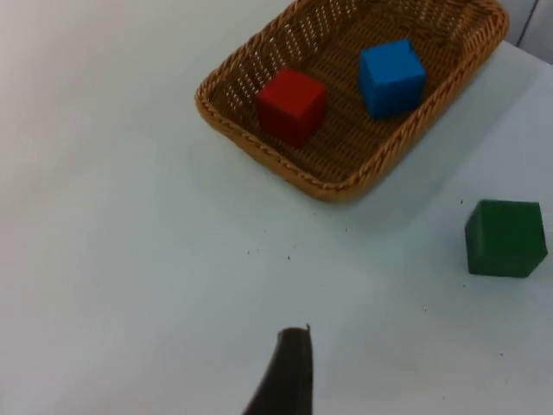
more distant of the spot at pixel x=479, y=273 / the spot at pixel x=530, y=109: The spot at pixel x=530, y=109
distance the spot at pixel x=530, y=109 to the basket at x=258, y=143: 295 millimeters
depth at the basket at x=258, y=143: 474 millimeters
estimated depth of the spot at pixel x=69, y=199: 534 millimeters
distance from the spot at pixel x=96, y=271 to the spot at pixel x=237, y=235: 134 millimeters
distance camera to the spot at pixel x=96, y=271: 492 millimeters
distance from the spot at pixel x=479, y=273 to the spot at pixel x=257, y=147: 226 millimeters
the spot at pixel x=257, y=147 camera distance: 475 millimeters
